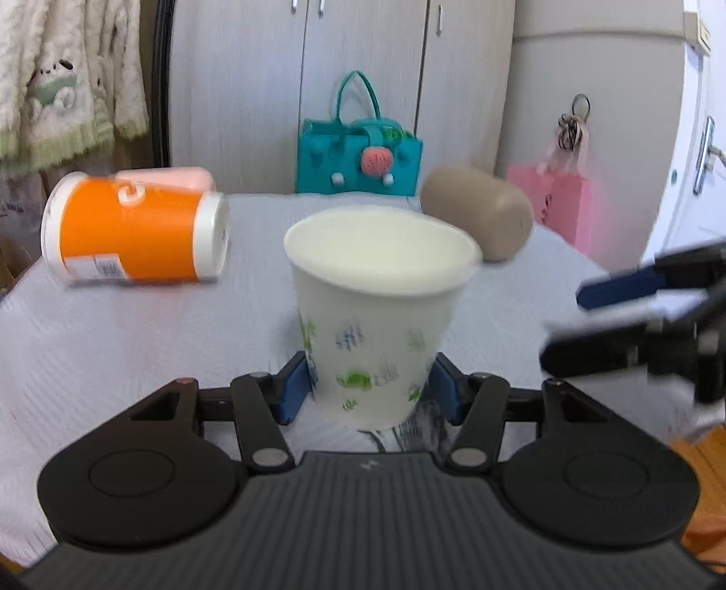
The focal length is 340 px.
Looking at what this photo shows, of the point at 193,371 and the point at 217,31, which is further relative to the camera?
the point at 217,31

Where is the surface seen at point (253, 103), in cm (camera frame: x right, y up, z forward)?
(-29.1, 45.5, 75.0)

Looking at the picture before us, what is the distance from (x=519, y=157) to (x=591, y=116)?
1.084 ft

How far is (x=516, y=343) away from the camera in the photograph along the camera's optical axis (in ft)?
0.652

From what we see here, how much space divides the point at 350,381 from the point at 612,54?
100.5cm

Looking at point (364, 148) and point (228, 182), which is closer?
point (364, 148)

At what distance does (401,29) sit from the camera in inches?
29.95

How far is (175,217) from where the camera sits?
0.610 ft

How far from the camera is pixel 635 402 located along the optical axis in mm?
153

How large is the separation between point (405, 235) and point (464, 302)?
0.133m

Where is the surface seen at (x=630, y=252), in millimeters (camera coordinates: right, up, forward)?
(631, 70, 633)

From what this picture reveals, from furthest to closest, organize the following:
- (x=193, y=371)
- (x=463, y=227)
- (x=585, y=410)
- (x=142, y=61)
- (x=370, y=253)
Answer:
(x=142, y=61) → (x=463, y=227) → (x=193, y=371) → (x=370, y=253) → (x=585, y=410)

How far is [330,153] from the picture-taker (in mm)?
704

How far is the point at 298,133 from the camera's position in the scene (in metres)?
0.832

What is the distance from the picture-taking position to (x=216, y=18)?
58.9 centimetres

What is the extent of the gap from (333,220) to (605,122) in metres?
0.907

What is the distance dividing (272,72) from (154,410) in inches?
34.72

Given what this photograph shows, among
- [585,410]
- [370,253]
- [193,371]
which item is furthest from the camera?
[193,371]

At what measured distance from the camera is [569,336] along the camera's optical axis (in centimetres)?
10.4

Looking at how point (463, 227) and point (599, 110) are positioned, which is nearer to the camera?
point (463, 227)

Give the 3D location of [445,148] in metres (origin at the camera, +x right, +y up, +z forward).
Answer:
(0.251, 0.424, 1.010)

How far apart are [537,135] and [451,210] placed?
85.6cm

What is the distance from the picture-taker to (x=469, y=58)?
2.837 feet
